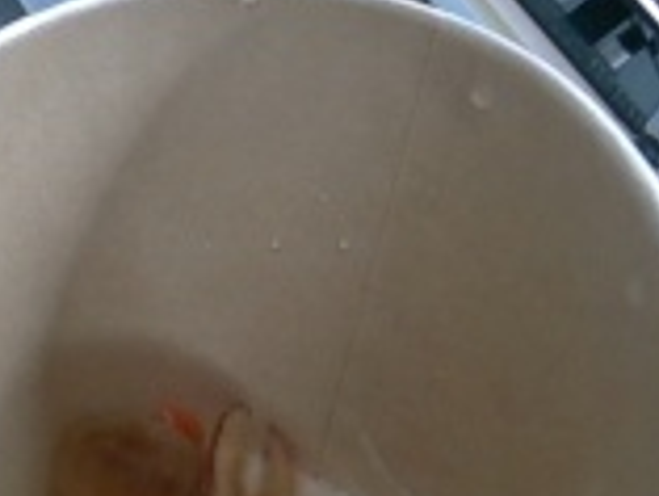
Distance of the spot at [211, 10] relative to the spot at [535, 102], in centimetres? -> 3.4 centimetres
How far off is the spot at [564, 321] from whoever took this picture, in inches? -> 3.8 inches
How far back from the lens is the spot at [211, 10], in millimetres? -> 95 millimetres
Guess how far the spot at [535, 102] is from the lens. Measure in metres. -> 0.095 metres
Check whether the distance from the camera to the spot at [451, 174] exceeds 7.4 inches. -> no
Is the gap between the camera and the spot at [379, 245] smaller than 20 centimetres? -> yes
